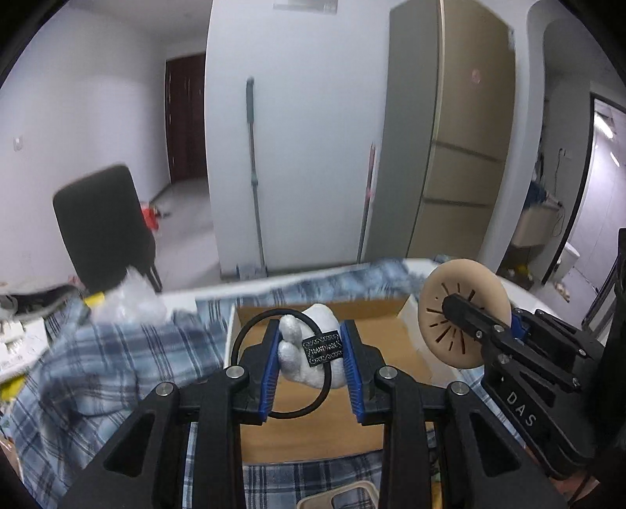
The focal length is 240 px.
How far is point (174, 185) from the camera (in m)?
3.31
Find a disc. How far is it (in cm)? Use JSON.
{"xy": [466, 278], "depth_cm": 14.0}
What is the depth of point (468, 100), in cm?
65.5
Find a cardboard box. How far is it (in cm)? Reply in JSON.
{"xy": [331, 432], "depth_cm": 19.8}
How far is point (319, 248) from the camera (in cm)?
151.4
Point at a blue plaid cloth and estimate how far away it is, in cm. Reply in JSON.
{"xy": [177, 354], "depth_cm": 23.0}
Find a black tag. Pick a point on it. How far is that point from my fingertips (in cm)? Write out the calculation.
Where the fingertips would meet: pixel (312, 326), depth ≈ 13.1 cm
Black tag: pixel (320, 349), depth ≈ 10.3 cm
Forward = object depth - fingertip depth = 10.3 - 13.1 = -2.8 cm
Right of the fingertips ≈ 0.4 cm
Down from the fingertips ≈ 0.3 cm
Straight-line distance = sqrt(forward^2 + right^2 + down^2) = sqrt((-2.8)^2 + 0.4^2 + 0.3^2) = 2.8 cm
